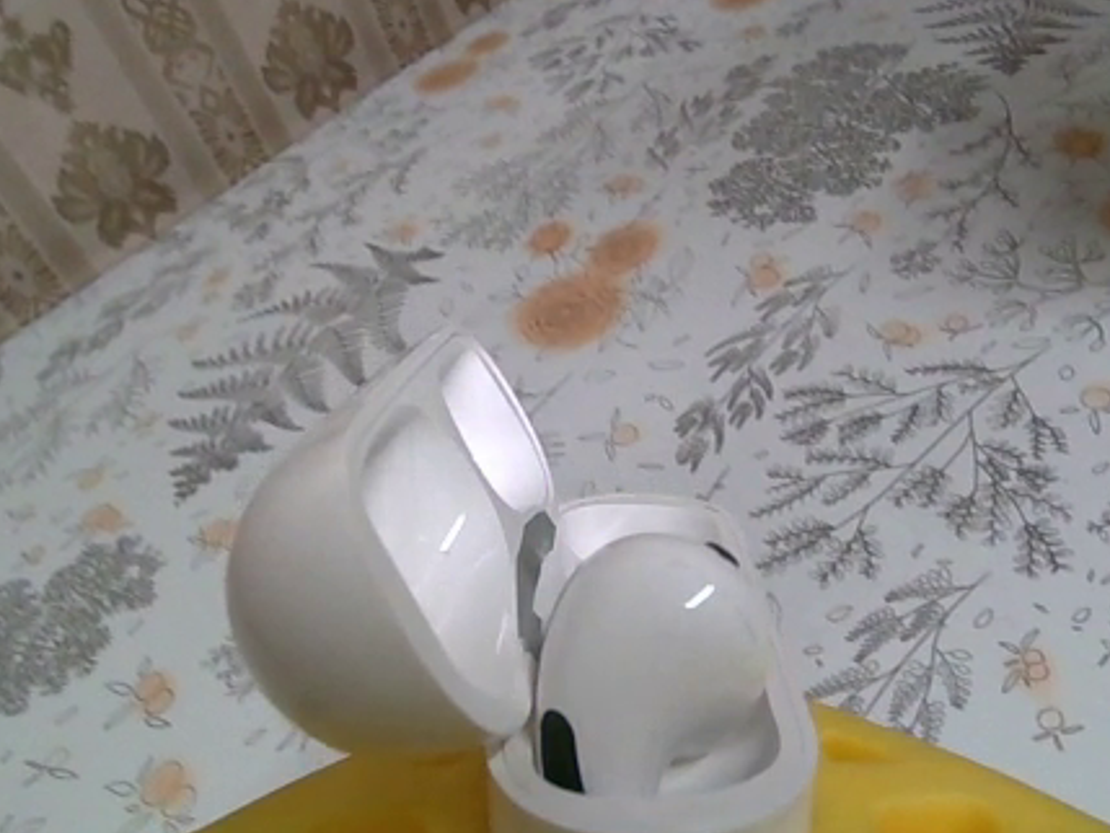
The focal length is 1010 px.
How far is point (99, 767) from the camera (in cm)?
29.5
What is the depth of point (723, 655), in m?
0.063
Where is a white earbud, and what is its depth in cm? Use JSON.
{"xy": [658, 645], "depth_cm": 6.3}
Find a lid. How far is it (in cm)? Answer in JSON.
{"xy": [389, 547], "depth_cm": 5.9}
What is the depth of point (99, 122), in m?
0.542
